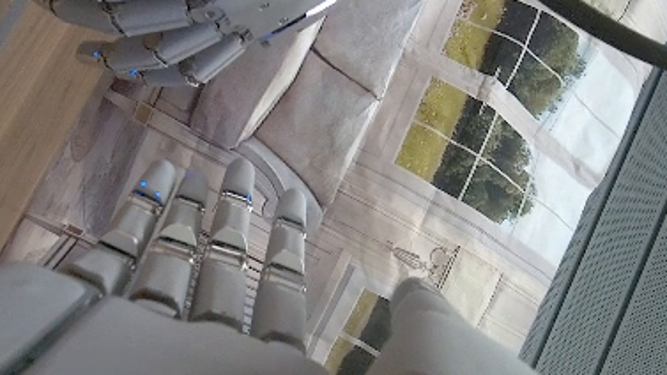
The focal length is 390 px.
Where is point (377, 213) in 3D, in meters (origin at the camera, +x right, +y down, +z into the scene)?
(0.067, 0.041, 0.669)

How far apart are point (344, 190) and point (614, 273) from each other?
1219 millimetres

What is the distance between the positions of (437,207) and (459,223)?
4.7cm

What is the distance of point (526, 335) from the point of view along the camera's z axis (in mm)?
795

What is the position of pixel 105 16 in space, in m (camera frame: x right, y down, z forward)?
(-0.114, -0.079, 0.188)

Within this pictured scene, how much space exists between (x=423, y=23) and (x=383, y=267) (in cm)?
38.9

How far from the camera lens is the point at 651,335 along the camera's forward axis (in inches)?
51.01

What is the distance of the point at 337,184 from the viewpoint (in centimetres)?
66.6

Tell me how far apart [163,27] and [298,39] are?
0.44 meters

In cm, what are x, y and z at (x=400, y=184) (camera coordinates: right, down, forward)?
(10.5, -0.1, 68.1)

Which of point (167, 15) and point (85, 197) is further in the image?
point (85, 197)

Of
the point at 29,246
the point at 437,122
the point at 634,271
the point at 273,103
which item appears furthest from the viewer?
the point at 634,271

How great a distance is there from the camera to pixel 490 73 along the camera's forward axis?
0.74 m

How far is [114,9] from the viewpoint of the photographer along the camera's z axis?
187 mm

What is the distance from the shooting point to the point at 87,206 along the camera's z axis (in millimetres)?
516

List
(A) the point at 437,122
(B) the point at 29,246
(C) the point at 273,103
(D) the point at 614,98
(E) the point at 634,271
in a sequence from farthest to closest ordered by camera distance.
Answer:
1. (E) the point at 634,271
2. (D) the point at 614,98
3. (A) the point at 437,122
4. (C) the point at 273,103
5. (B) the point at 29,246

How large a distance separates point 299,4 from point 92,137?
44.7 centimetres

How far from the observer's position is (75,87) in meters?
0.44

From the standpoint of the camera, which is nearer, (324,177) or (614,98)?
(324,177)

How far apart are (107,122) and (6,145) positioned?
0.20 metres

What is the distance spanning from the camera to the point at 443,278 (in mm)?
700

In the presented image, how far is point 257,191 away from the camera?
0.61 meters
